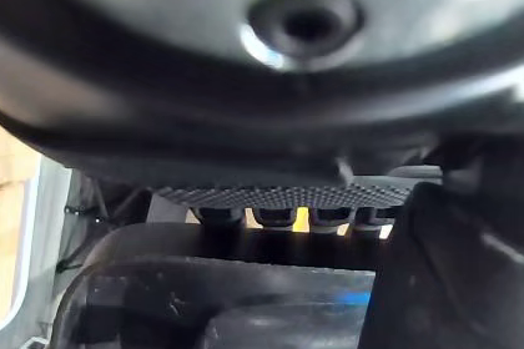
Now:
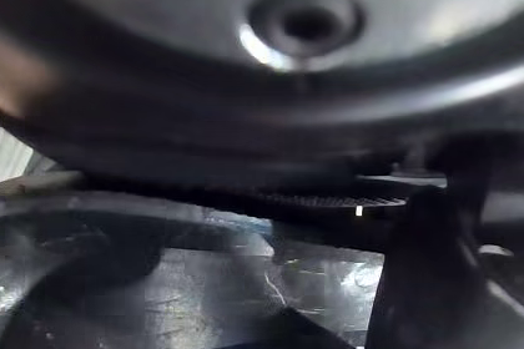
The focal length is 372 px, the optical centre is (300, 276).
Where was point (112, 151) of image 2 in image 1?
on the gripper
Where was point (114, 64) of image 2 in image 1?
on the gripper
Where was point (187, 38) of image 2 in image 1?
on the gripper
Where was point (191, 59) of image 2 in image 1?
on the gripper
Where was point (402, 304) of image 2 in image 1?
on the gripper
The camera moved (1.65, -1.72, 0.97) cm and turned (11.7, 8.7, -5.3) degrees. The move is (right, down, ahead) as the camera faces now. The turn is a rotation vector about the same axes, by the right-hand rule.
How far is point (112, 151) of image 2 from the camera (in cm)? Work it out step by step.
In image 1: it moves with the camera, so can't triangulate
Estimated depth ≈ 6.3 cm
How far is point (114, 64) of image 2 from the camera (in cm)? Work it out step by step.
In image 1: it moves with the camera, so can't triangulate
Estimated depth ≈ 5.0 cm
